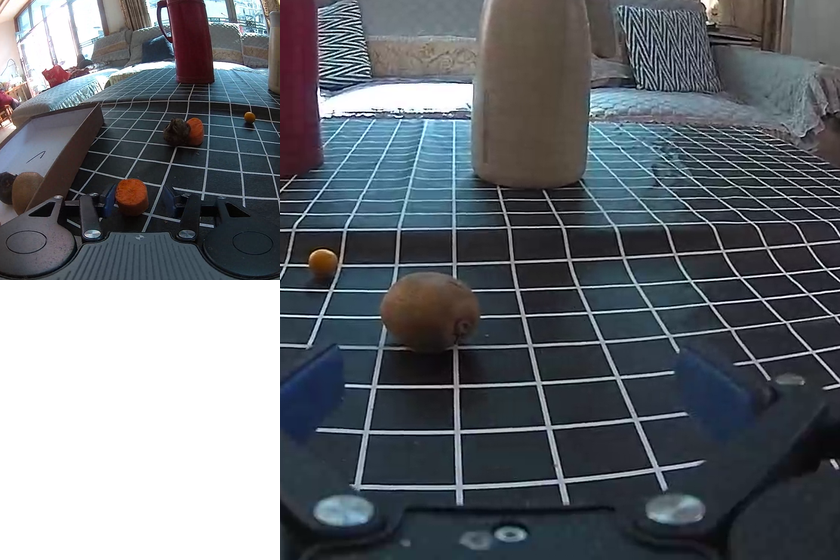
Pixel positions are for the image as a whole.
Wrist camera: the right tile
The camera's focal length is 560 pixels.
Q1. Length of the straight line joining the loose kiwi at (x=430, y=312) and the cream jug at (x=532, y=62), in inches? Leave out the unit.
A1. 12.3

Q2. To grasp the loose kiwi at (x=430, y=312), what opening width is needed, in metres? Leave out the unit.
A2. 0.059

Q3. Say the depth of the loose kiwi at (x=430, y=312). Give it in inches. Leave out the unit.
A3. 12.3

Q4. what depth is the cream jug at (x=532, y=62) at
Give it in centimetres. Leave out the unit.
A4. 53.9

